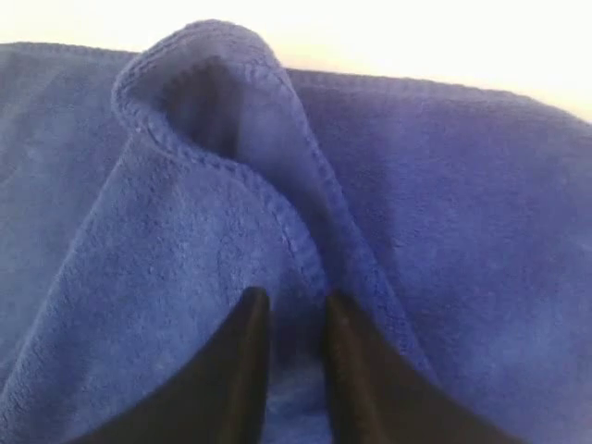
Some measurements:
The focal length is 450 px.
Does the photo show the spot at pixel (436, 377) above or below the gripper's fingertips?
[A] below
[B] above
A
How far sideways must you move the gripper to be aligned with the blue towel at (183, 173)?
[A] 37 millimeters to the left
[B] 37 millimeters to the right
A
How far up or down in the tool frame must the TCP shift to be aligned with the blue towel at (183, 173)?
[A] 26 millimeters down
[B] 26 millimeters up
B
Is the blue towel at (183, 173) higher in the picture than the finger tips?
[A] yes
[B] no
A
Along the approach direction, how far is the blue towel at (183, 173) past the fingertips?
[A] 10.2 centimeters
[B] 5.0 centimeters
B
